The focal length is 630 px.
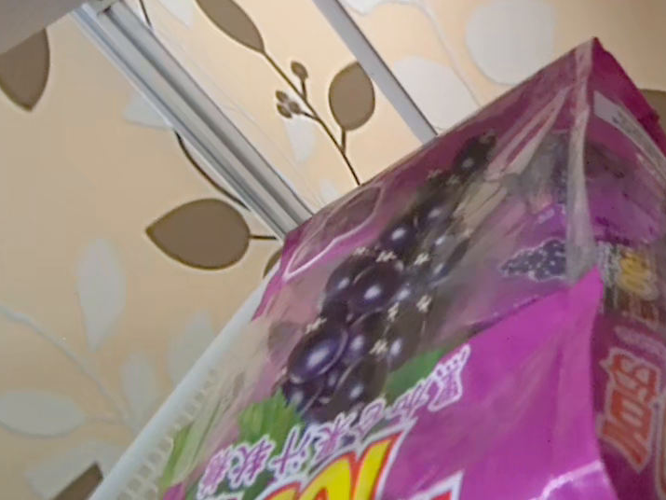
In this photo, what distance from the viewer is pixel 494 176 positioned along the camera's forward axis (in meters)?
0.149

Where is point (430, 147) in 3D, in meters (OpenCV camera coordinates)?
(0.030, -0.029, 0.189)

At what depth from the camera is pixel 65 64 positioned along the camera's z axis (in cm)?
66.8

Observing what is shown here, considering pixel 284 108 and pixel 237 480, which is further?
pixel 284 108

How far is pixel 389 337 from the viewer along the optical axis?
0.451 ft

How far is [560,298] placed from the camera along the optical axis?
0.325ft

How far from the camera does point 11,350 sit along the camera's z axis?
2.038 ft

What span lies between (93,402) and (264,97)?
11.43 inches

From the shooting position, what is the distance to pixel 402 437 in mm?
111

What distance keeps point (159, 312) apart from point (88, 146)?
156 millimetres

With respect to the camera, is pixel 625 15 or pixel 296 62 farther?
pixel 296 62

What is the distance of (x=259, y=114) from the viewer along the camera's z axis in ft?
2.199

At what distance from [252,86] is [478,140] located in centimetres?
50.1

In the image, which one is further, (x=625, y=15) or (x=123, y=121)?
(x=123, y=121)

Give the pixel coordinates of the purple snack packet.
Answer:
(442, 375)

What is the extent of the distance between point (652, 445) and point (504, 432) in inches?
0.82

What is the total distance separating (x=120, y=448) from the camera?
65.4 cm

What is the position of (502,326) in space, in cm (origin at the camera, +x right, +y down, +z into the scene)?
(3.0, 1.3, 10.7)
